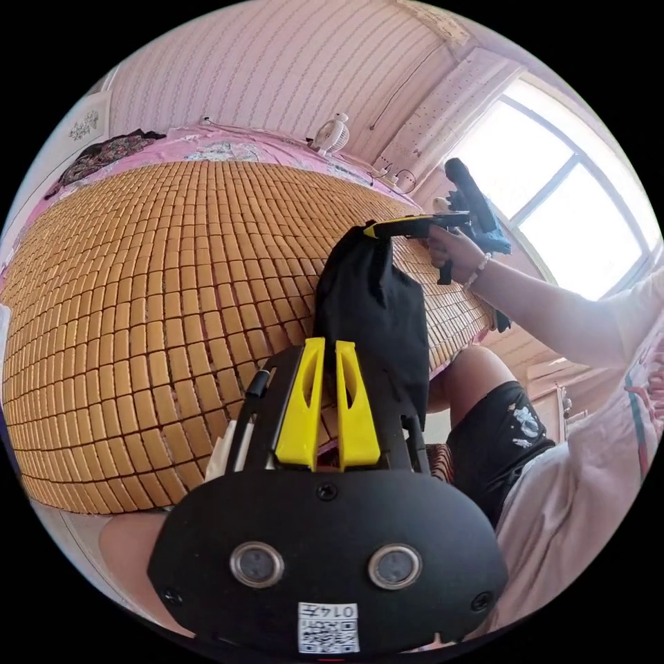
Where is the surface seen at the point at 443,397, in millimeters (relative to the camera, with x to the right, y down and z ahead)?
(292, 159, 463)

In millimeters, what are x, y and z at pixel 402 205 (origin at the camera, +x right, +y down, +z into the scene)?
(374, -729, 887)

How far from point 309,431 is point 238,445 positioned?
0.028 m

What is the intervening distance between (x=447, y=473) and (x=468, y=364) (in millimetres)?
267

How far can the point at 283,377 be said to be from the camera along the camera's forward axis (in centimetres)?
9.0

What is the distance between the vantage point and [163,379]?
14.9cm

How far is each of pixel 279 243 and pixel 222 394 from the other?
0.266 m

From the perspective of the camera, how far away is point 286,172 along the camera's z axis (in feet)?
1.635

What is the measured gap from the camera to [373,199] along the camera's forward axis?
687 mm

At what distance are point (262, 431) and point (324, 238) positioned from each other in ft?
1.339

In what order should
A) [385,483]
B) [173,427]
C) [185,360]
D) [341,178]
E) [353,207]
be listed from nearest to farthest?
[385,483]
[173,427]
[185,360]
[353,207]
[341,178]

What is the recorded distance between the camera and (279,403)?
7.7cm

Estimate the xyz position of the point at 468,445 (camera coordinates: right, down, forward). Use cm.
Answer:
(23.8, 19.1, 26.7)

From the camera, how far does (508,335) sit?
1.241 m

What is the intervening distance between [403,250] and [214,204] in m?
0.507

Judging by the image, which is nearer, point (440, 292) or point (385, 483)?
point (385, 483)

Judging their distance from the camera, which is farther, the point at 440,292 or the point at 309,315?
the point at 440,292

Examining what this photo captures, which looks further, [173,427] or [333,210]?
[333,210]

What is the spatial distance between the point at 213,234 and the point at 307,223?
212mm

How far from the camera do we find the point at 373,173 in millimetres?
1002

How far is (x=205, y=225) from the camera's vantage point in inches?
10.42

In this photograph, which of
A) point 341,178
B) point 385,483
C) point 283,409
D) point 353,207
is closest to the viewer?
point 385,483

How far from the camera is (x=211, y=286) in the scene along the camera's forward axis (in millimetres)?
222
